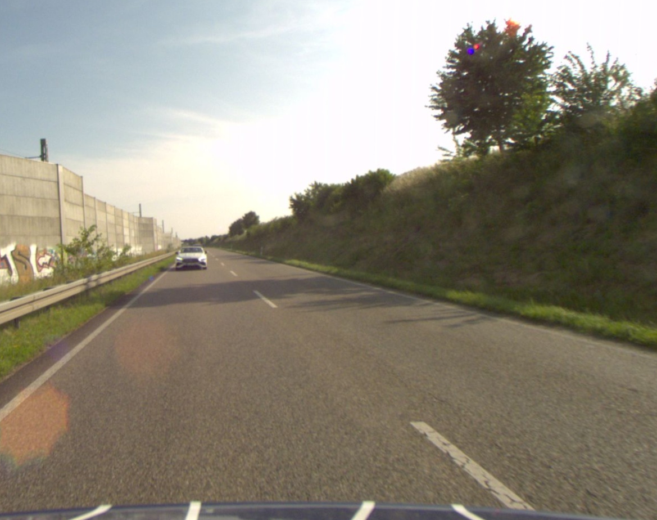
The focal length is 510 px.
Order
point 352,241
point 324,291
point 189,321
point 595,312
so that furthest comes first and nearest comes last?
point 352,241 → point 324,291 → point 595,312 → point 189,321

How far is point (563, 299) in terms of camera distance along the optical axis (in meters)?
14.0

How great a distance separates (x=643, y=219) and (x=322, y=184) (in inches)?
1997

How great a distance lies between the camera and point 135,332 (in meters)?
9.21

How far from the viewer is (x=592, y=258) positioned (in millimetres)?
15176

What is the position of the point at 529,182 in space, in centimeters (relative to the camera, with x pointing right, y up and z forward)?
(764, 321, 2371)

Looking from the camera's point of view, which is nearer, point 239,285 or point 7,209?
point 239,285

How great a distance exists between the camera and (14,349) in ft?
23.5

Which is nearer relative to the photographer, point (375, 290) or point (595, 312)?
point (595, 312)

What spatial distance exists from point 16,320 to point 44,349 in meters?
0.78

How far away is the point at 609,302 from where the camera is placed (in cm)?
1269

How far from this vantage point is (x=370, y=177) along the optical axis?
148ft

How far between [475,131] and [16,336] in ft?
80.3

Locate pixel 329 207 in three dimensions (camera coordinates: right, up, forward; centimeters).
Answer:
(-62, 511, 5110)

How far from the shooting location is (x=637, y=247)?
14316 mm

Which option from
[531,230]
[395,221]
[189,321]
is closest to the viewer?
[189,321]

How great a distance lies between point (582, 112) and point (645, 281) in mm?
11860

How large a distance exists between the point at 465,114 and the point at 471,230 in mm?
7788

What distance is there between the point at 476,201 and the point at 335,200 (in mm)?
26568

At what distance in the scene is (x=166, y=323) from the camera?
1028cm

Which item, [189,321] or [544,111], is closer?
[189,321]

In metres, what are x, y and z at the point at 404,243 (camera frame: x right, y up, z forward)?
(3.32, 0.85, 27.46)

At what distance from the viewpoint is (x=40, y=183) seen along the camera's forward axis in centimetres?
2420
